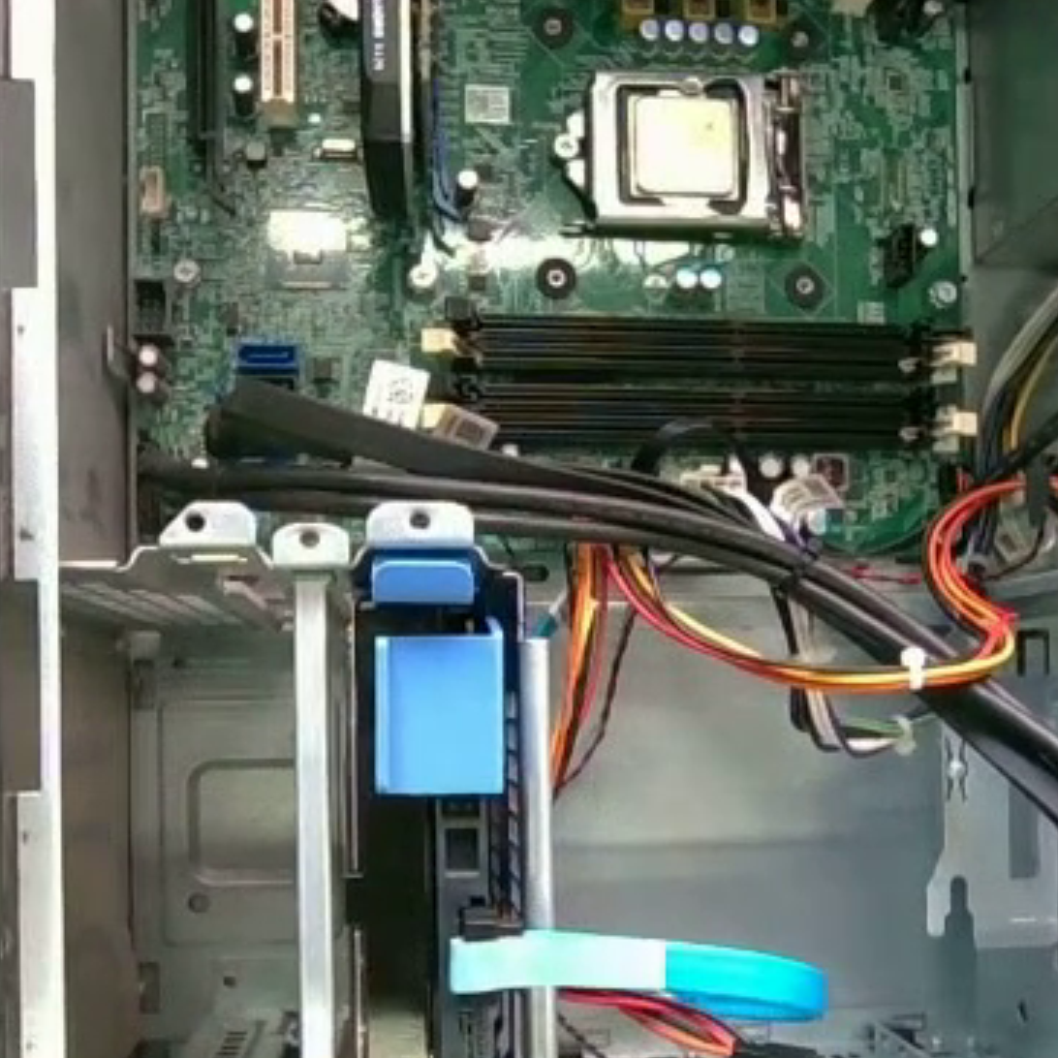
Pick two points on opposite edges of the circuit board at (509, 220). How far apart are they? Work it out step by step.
Actual size ≈ 24.4 cm
Edge pixels: (135, 220), (957, 220)
Apparent size = 957 - 135 = 822 px
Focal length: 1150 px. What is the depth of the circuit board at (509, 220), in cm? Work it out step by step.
Depth = focal length × actual size / apparent size = 1150 × 24.4 / 822 = 34.1 cm
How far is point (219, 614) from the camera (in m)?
0.283
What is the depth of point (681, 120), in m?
0.334
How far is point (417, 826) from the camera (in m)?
0.193
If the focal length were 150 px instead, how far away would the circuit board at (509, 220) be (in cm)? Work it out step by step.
Depth = focal length × actual size / apparent size = 150 × 24.4 / 822 = 4.5 cm
